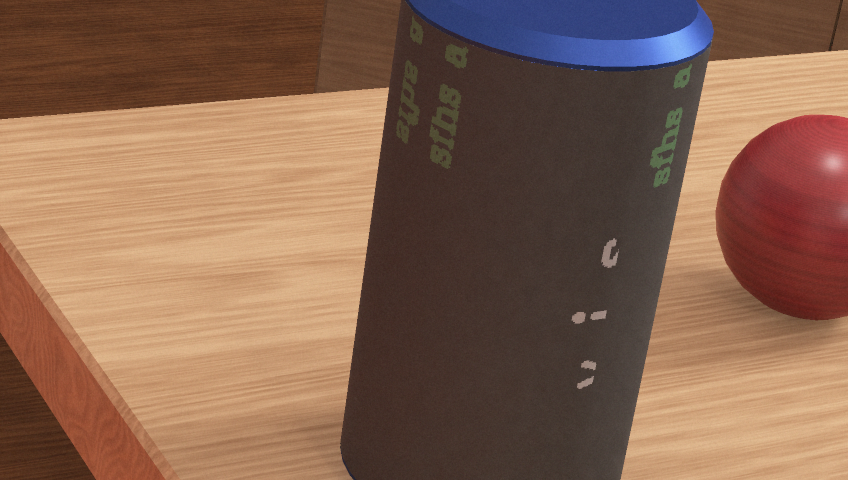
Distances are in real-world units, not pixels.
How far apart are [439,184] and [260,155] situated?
211 millimetres

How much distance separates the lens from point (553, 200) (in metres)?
0.43

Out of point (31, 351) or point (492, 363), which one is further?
point (31, 351)

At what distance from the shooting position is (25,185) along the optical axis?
23.67 inches

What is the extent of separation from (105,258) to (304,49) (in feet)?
8.17

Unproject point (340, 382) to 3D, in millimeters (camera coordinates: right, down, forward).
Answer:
(-21, 35, 527)

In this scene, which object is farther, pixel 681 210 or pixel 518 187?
pixel 681 210

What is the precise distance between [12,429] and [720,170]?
4.868 feet

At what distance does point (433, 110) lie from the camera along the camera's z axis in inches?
17.02

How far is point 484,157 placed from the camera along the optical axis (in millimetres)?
428

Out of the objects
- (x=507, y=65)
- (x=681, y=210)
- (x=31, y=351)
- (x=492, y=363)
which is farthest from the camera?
(x=681, y=210)

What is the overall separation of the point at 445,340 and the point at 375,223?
0.103 feet

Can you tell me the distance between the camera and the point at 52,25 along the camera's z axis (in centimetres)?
299.5

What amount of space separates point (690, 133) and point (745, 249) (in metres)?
0.13

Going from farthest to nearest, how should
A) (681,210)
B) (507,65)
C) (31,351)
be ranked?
(681,210)
(31,351)
(507,65)

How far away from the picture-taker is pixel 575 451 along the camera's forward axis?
0.46 m

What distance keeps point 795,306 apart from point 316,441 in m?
0.15

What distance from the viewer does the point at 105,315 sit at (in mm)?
541

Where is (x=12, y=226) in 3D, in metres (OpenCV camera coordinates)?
(-0.112, -0.004, 0.578)

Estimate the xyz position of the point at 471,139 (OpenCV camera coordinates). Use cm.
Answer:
(1.0, -2.0, 42.8)

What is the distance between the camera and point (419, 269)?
0.45 m

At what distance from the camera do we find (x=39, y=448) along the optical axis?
203.7 centimetres

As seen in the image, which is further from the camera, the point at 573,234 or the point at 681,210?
the point at 681,210
